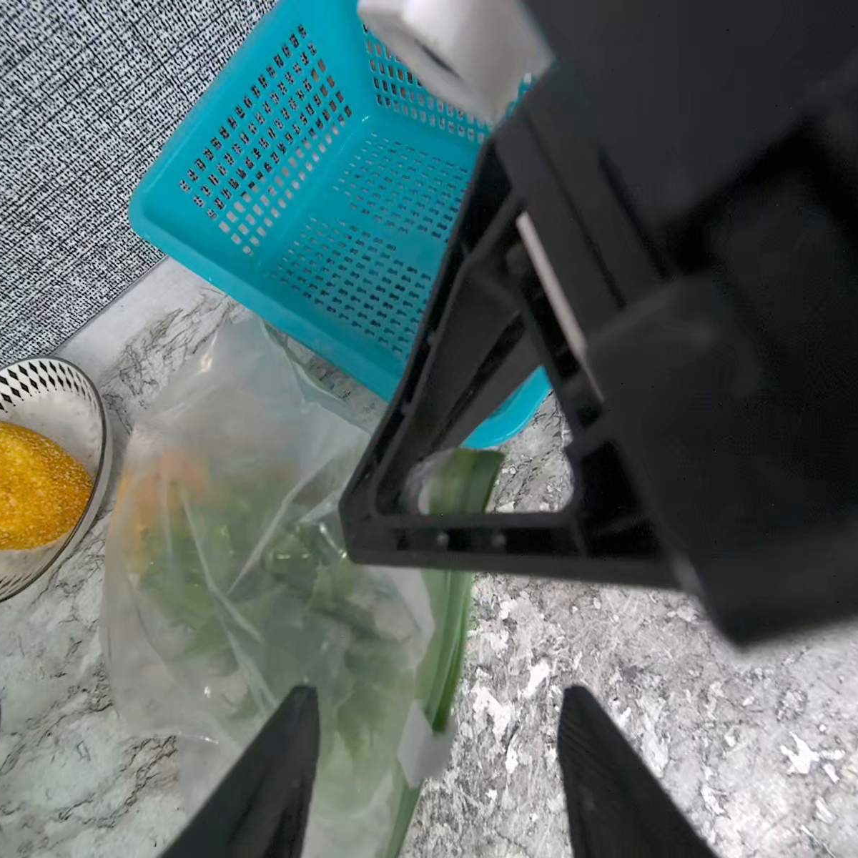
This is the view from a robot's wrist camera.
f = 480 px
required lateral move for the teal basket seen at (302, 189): left
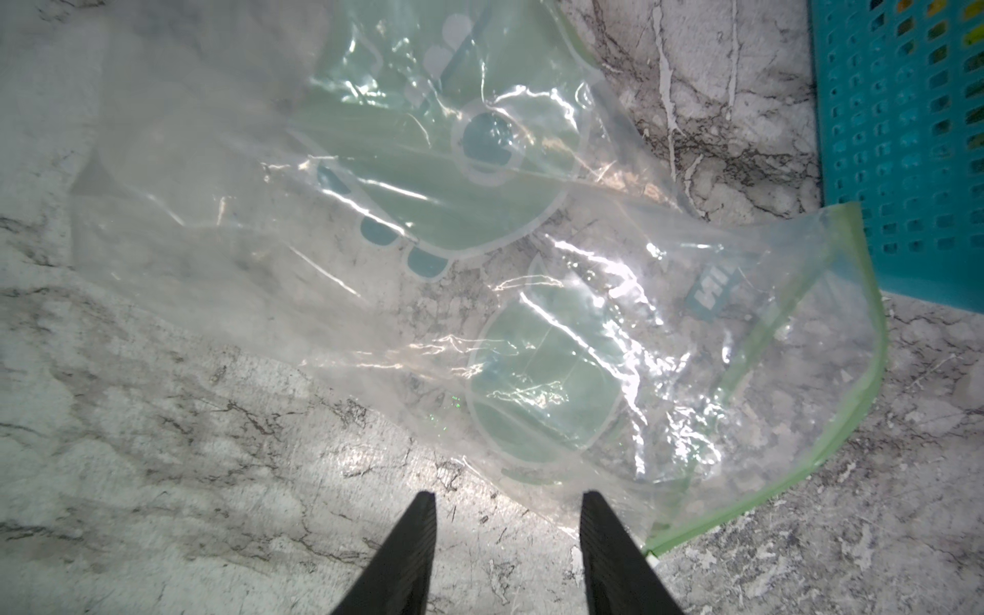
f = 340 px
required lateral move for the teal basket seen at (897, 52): right
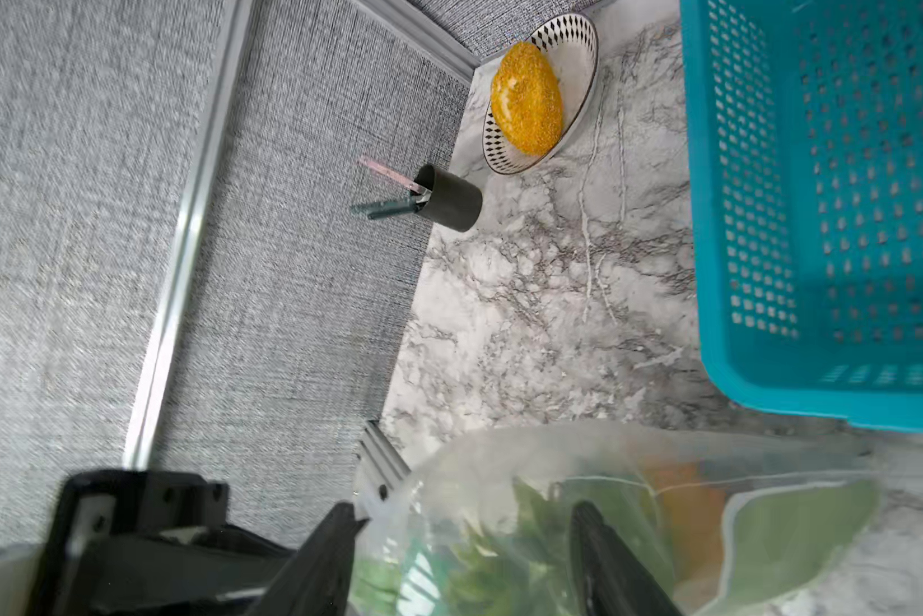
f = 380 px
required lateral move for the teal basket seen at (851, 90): right
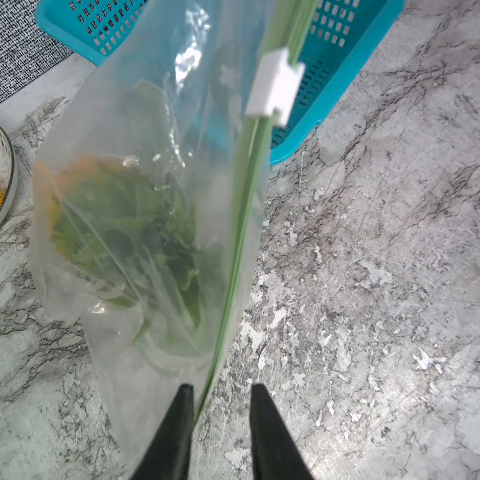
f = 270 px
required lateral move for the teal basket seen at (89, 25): left
